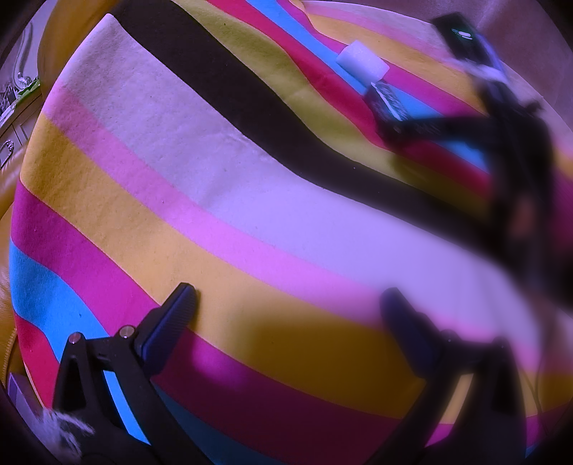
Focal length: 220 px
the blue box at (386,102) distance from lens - 17.9cm
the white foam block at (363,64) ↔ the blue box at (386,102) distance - 7.2cm
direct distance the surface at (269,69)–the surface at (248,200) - 11.2cm
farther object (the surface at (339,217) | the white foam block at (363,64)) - the white foam block at (363,64)
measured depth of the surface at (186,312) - 9.3cm
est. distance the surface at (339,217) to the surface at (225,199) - 7.6cm
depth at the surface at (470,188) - 16.7cm
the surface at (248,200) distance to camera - 14.3cm
